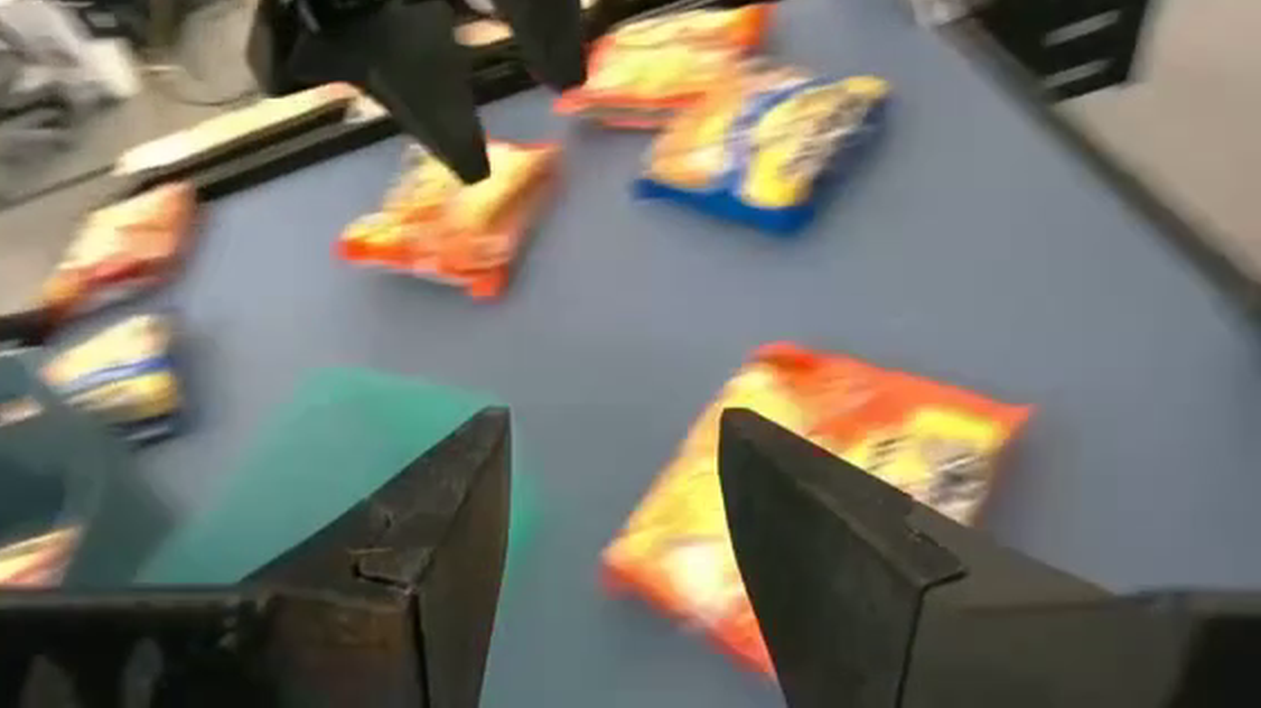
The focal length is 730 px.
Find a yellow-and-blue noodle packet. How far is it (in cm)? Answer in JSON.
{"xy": [755, 151], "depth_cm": 41.6}
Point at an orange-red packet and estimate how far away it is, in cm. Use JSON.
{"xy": [910, 426], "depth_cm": 28.0}
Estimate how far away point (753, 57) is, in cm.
51.1
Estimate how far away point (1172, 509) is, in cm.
25.4
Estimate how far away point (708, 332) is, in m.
0.38
